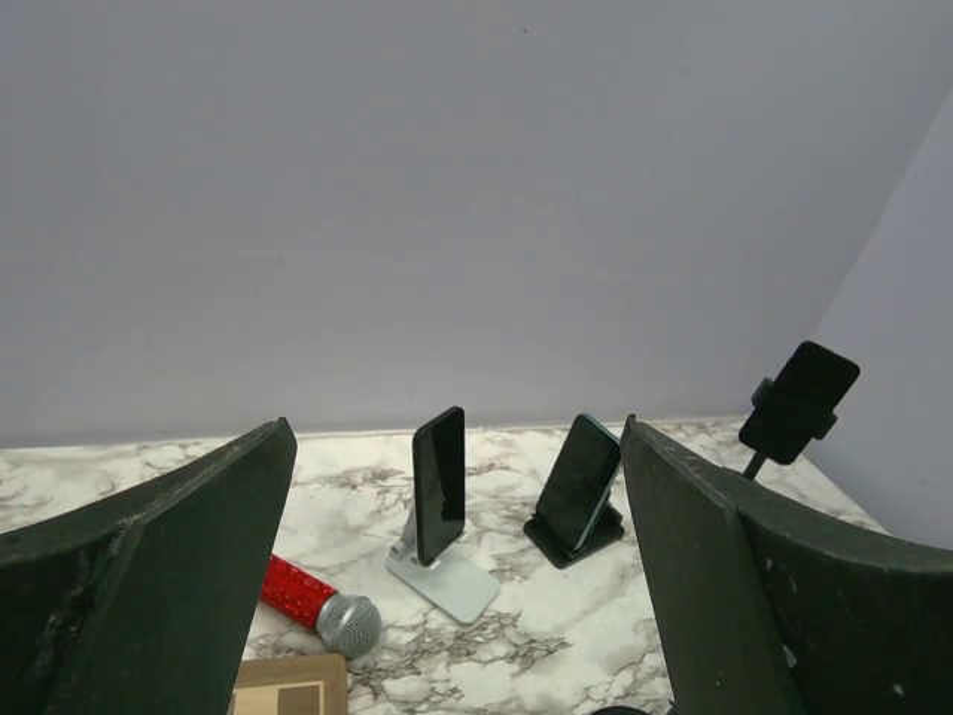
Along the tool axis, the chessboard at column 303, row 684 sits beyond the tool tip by two centimetres.
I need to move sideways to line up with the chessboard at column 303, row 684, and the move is thirteen centimetres left.
